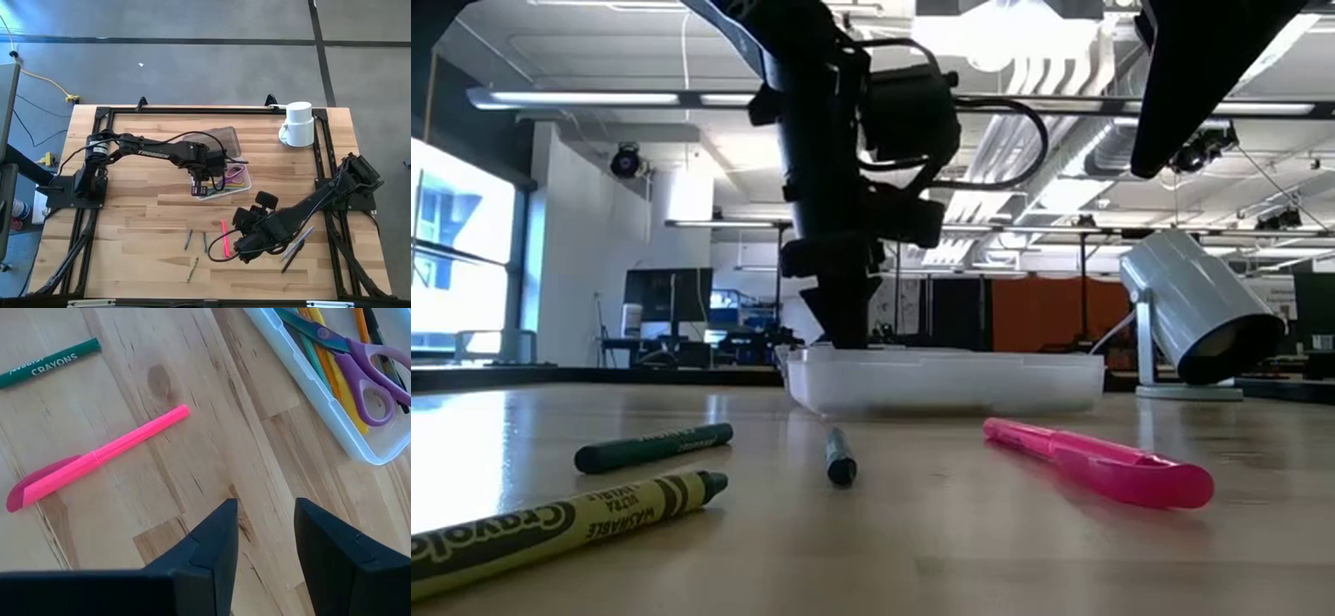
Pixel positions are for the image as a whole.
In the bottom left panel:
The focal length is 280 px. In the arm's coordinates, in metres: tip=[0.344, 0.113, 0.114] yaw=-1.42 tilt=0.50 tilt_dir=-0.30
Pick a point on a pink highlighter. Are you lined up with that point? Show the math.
Pink highlighter: at (96, 460)
Going straight down, the gripper lands at: (216, 496)
Gap right in the picture ≈ -0.088 m
Gap up in the picture ≈ 0.026 m
Picture right, in the arm's axes = (cos(yaw), sin(yaw)) = (cos(-1.42), sin(-1.42)) = (0.150, -0.989)
Picture up, in the arm's axes = (-sin(yaw), cos(yaw)) = (0.989, 0.150)
Move = gap right * picture right + gap up * picture up = -0.088 * (0.150, -0.989) + 0.026 * (0.989, 0.150) = (0.013, 0.091) m
Target = tip + move = (0.344, 0.113) + (0.013, 0.091) = (0.357, 0.204) m
Distance to move = sqrt(0.013^2 + 0.091^2) = 0.092 m
Lined up (within 0.02 m)? 0.092 >= 0.02, so no
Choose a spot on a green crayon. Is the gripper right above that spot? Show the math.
Green crayon: at (44, 362)
Going straight down, the gripper lands at: (216, 496)
Gap right in the picture ≈ -0.126 m
Gap up in the picture ≈ 0.094 m
Picture right, in the arm's axes = (cos(yaw), sin(yaw)) = (cos(-1.42), sin(-1.42)) = (0.150, -0.989)
Picture up, in the arm's axes = (-sin(yaw), cos(yaw)) = (0.989, 0.150)
Move = gap right * picture right + gap up * picture up = -0.126 * (0.150, -0.989) + 0.094 * (0.989, 0.150) = (0.074, 0.139) m
Target = tip + move = (0.344, 0.113) + (0.074, 0.139) = (0.418, 0.252) m
Distance to move = sqrt(0.074^2 + 0.139^2) = 0.157 m
Lined up (within 0.02 m)? 0.157 >= 0.02, so no
